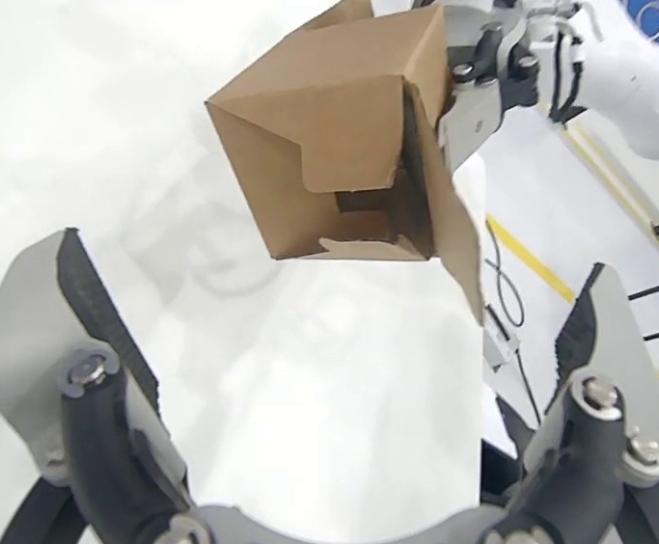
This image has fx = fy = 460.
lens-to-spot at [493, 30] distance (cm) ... 21
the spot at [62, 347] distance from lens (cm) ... 8
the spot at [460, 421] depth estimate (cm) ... 46
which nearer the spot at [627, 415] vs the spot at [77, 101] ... spot at [627, 415]
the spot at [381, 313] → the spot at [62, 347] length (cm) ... 37
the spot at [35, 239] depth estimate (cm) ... 26
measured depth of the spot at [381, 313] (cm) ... 44
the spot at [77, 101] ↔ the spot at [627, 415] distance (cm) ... 35
